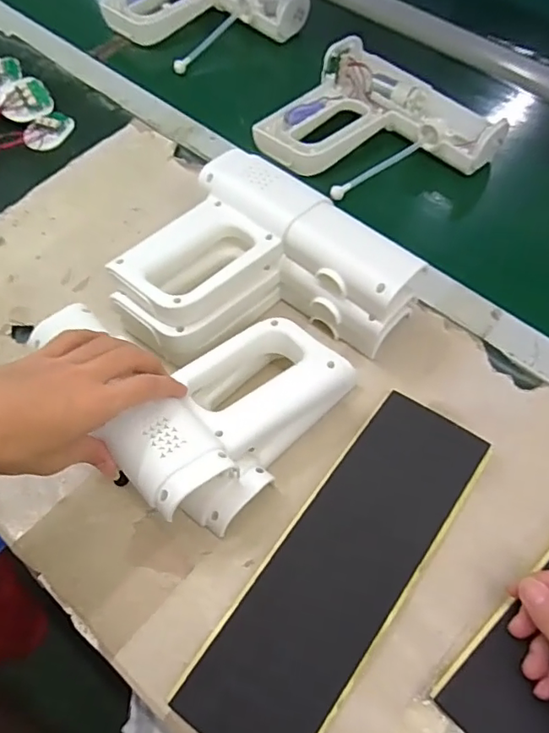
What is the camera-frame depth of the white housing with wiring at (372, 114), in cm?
58.9
